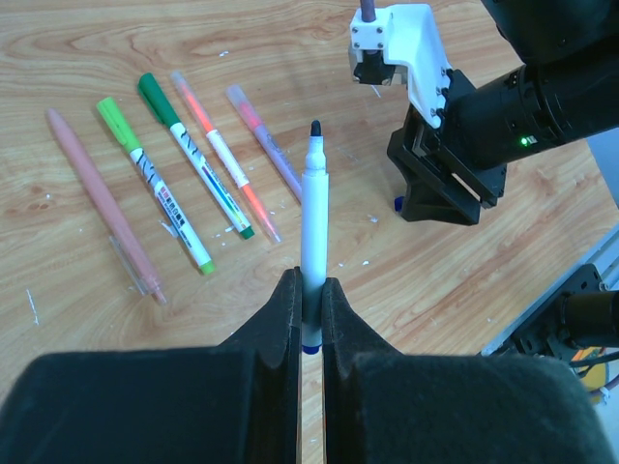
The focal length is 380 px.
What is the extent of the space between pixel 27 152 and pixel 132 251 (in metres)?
0.090

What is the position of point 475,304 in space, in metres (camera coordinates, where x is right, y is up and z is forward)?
(0.168, -0.073, 0.395)

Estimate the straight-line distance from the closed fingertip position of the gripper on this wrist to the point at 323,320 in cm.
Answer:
5.2

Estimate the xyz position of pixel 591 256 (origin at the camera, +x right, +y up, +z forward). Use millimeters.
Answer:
(386, -30, 522)

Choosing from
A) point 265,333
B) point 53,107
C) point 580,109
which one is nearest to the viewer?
point 265,333

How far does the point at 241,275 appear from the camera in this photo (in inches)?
11.27

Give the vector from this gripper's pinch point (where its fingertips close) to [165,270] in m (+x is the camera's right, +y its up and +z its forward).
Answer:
(-0.103, -0.006, 0.113)

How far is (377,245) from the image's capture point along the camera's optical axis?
1.154ft

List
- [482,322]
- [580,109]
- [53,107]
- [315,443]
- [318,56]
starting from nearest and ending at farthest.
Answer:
1. [315,443]
2. [580,109]
3. [53,107]
4. [318,56]
5. [482,322]

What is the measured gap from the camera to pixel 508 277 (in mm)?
429

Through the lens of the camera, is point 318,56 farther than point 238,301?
Yes

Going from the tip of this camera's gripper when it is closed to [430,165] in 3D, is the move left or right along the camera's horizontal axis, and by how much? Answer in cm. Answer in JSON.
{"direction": "right", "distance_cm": 8.3}

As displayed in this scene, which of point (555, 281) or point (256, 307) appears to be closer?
point (256, 307)

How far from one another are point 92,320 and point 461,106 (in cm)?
28.1

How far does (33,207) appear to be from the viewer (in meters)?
0.233

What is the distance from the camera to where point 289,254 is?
12.14 inches

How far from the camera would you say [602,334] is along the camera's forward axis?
0.402 m

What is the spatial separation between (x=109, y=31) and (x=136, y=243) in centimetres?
16.2

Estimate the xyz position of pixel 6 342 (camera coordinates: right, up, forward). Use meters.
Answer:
(-0.177, -0.062, 0.214)

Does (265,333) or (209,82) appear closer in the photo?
(265,333)

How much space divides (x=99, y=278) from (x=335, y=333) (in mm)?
211

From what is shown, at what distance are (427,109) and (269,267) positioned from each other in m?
0.161

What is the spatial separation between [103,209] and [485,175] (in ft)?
0.865

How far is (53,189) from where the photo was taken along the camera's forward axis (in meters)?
0.240

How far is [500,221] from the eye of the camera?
443 mm

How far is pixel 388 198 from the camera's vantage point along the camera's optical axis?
0.370 m

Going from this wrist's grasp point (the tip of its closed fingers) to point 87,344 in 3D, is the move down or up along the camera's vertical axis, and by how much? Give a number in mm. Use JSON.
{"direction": "down", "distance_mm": 49}
